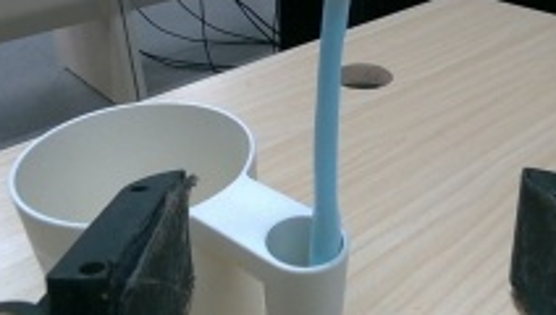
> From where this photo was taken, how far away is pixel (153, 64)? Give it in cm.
212.4 centimeters.
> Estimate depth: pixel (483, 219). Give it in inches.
11.7 inches.
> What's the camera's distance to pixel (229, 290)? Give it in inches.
7.0 inches.
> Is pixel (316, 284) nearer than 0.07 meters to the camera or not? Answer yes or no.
No.
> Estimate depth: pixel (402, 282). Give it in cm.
26.4 centimeters.
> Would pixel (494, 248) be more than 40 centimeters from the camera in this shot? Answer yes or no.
No.
